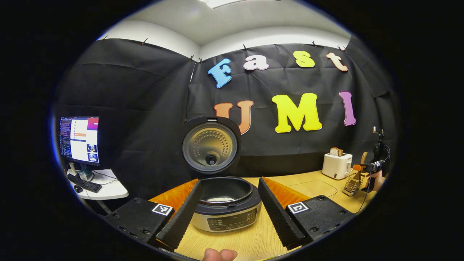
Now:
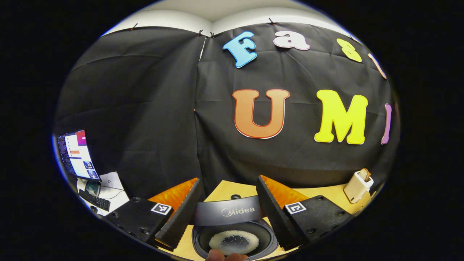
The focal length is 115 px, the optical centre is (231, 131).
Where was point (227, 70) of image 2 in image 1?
[210, 90]
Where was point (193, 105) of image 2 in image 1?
[184, 116]
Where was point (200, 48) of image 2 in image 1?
[191, 72]
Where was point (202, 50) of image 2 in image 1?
[192, 73]
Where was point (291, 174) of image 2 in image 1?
[263, 160]
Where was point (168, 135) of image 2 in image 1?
[163, 138]
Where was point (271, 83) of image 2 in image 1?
[240, 97]
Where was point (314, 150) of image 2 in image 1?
[278, 140]
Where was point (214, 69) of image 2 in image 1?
[200, 90]
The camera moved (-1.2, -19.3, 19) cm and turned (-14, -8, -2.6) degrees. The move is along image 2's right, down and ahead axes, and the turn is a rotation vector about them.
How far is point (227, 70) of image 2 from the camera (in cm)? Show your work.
In image 1: (210, 90)
Lens distortion: too large to triangulate
Estimated depth ≈ 65.0 cm
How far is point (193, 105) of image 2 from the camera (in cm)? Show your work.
In image 1: (184, 116)
Lens distortion: too large to triangulate
Estimated depth ≈ 73.6 cm
